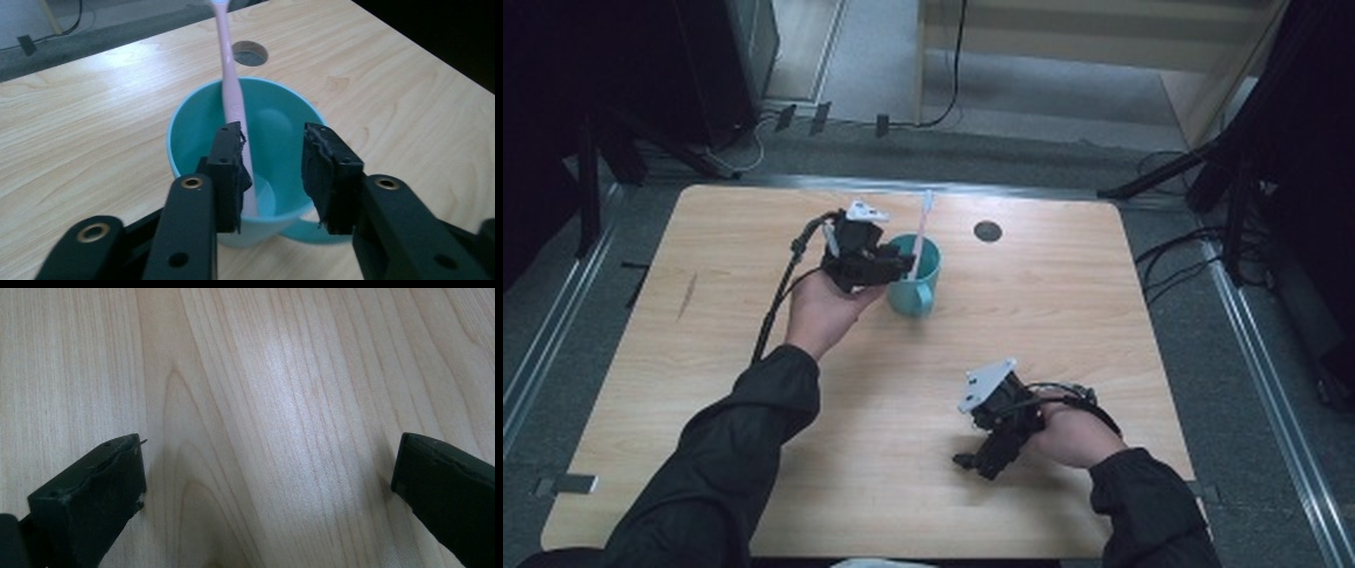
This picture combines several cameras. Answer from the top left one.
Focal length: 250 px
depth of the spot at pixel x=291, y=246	20 cm
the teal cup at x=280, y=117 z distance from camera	17 cm
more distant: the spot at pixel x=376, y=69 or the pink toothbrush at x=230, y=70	the spot at pixel x=376, y=69
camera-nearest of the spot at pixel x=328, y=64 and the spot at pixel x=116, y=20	the spot at pixel x=328, y=64
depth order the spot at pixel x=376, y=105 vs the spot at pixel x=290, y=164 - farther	the spot at pixel x=376, y=105
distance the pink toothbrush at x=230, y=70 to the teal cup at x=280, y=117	5 cm
